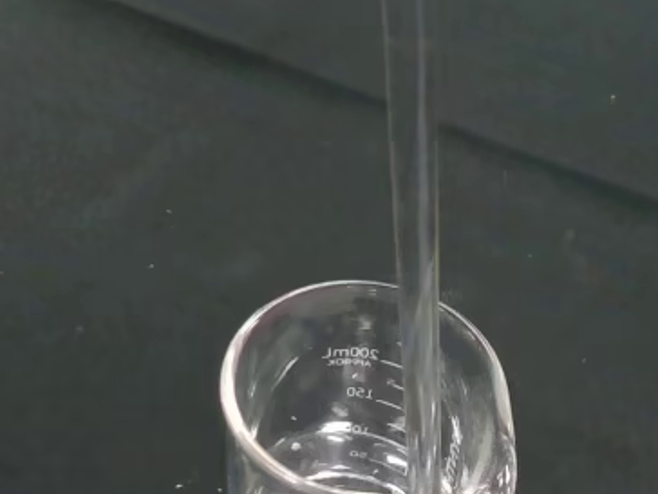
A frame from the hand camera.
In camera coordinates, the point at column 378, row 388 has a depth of 12.1 in.
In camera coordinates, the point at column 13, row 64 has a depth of 20.0 in.
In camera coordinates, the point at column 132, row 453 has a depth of 14.1 in.
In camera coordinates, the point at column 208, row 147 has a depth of 18.6 in.
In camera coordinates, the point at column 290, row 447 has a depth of 12.6 in.
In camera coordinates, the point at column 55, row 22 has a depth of 21.0 in.
